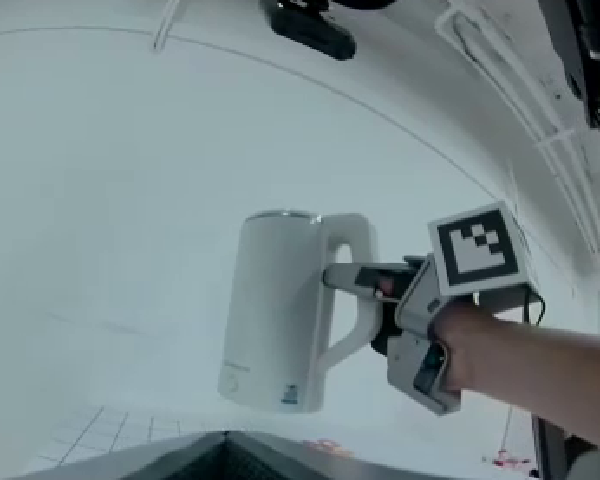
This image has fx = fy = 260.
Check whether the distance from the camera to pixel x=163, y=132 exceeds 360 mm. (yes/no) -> yes
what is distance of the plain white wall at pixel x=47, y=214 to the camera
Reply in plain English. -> The range from the camera to the plain white wall at pixel x=47, y=214 is 491 mm.
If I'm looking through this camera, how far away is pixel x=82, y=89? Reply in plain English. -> From where the picture was taken, pixel x=82, y=89 is about 608 mm away.
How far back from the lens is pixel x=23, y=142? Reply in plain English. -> From the viewpoint of this photo, pixel x=23, y=142 is 492 mm away.
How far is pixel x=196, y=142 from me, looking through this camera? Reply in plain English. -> The z-distance from the camera to pixel x=196, y=142 is 728 mm.
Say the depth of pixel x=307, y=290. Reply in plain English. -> From the viewpoint of this photo, pixel x=307, y=290 is 302 mm away.
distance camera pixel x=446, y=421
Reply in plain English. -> Seen from the camera, pixel x=446, y=421 lies at a depth of 963 mm.
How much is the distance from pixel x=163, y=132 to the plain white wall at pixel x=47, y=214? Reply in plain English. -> From pixel x=163, y=132 to the plain white wall at pixel x=47, y=214 it is 401 mm.
